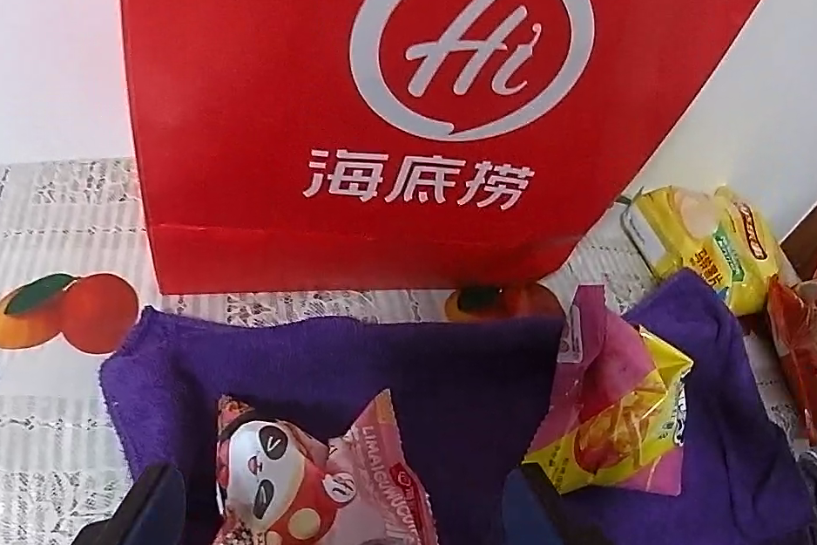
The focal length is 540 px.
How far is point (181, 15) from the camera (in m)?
0.132
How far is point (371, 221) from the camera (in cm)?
23.0
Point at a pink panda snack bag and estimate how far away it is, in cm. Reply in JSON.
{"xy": [301, 502], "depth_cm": 16.0}
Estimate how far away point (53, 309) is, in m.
0.243
